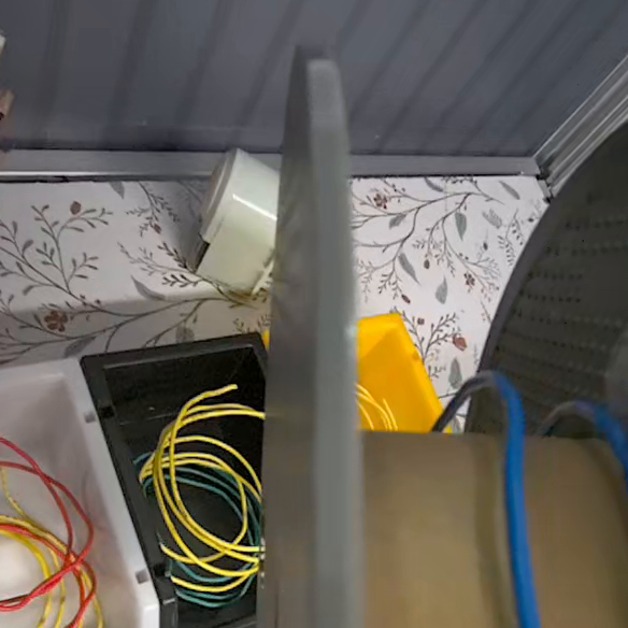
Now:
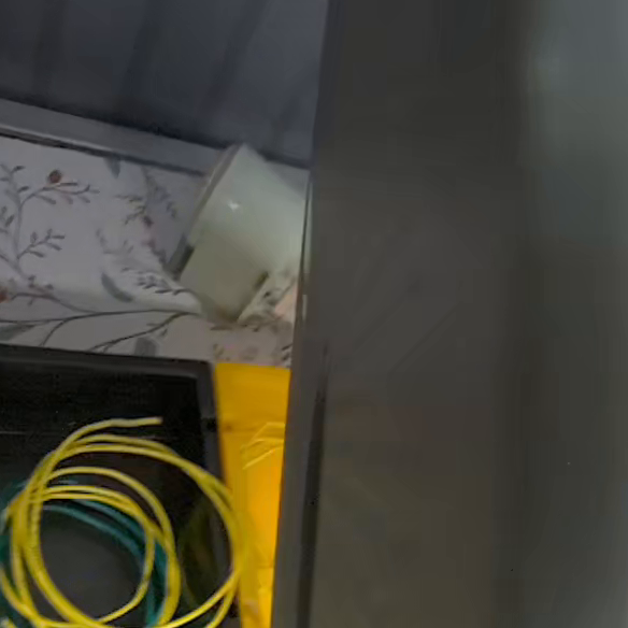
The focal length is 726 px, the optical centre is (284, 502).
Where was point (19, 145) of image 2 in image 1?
[40, 187]
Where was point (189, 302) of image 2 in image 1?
[208, 289]
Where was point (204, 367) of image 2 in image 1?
[257, 337]
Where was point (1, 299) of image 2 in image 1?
[64, 320]
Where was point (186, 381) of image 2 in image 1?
[246, 351]
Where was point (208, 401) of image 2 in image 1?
[265, 363]
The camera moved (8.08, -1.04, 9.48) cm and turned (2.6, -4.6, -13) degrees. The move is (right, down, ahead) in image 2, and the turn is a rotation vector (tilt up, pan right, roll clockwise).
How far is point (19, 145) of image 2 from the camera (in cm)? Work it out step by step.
In image 1: (40, 187)
Lens distortion: small, but non-square pixels can throw off triangulation
Depth by eye: about 45.5 cm
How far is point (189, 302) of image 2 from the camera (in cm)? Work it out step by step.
In image 1: (208, 289)
Lens distortion: small, but non-square pixels can throw off triangulation
Depth by eye: about 47.7 cm
